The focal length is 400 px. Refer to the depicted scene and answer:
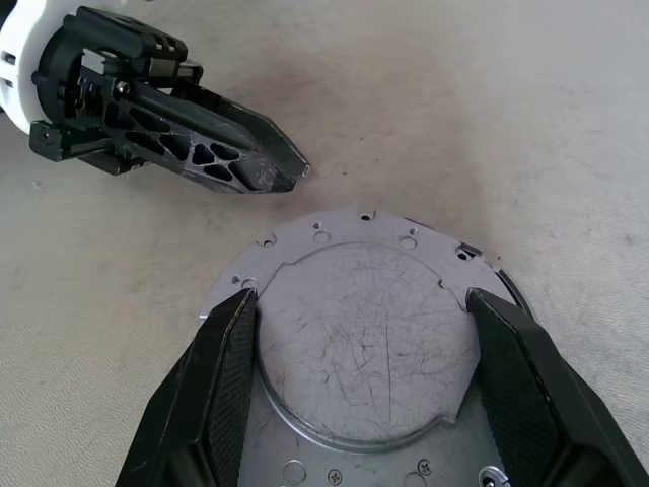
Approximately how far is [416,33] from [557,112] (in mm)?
108

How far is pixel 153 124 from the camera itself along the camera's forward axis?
14.1 cm

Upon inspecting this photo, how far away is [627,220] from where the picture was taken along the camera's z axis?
166mm

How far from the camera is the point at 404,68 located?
0.798 ft

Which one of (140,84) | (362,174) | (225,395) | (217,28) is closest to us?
(225,395)

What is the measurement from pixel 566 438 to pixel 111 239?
0.179 meters

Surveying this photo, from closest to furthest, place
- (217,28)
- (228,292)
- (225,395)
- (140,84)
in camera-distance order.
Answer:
(225,395)
(228,292)
(140,84)
(217,28)

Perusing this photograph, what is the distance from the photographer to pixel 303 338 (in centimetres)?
9.8

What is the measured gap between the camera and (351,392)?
0.089m

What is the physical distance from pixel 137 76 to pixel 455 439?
0.504 feet

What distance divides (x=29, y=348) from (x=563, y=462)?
17.1 cm

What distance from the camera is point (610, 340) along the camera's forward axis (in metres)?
0.134

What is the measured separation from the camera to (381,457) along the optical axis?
0.081 metres

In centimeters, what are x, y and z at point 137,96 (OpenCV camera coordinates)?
(-6.5, -5.2, 14.0)

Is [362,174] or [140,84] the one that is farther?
[362,174]

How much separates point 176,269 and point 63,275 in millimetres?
50

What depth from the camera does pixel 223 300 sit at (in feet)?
0.350

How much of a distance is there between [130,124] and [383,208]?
0.108 metres

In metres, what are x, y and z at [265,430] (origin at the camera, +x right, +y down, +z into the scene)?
(-0.012, 0.042, 0.088)

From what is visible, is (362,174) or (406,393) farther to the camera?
(362,174)

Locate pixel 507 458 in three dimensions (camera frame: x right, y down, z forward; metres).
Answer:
(0.037, 0.042, 0.077)

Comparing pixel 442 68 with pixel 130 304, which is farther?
pixel 442 68

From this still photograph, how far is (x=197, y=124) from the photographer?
0.451 ft
